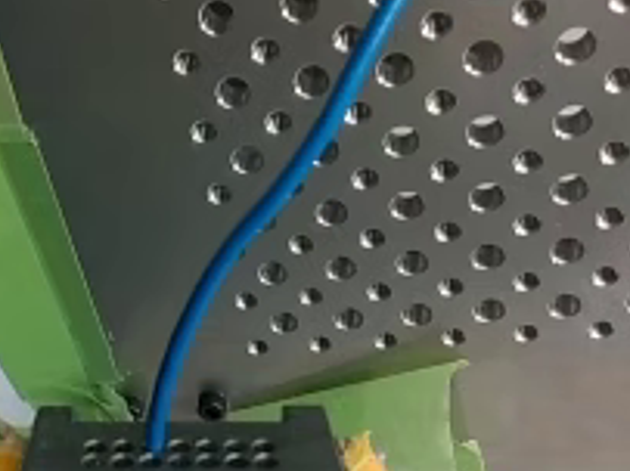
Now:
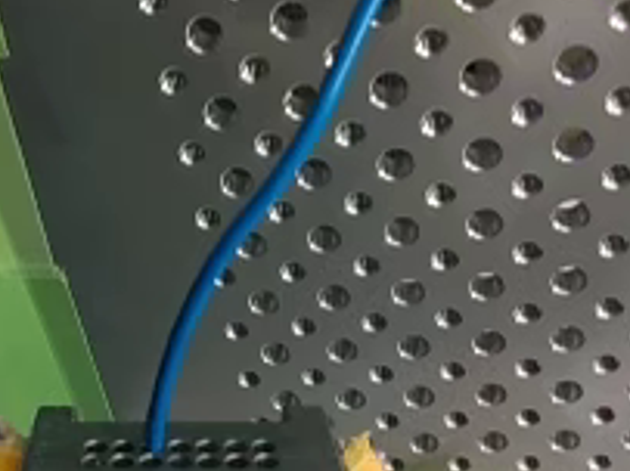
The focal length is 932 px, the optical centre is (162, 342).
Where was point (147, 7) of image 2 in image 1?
out of view
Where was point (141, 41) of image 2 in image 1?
out of view
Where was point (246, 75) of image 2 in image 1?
out of view
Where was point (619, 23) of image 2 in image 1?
out of view
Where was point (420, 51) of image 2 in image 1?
out of view
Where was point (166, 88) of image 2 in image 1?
out of view
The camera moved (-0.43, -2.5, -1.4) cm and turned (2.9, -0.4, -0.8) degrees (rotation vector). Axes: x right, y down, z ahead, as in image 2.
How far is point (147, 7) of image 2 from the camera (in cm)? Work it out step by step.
In image 1: out of view, so can't triangulate
Depth by eye ≈ 22.0 cm
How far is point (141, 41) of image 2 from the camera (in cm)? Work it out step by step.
In image 1: out of view, so can't triangulate
Depth by eye ≈ 22.6 cm
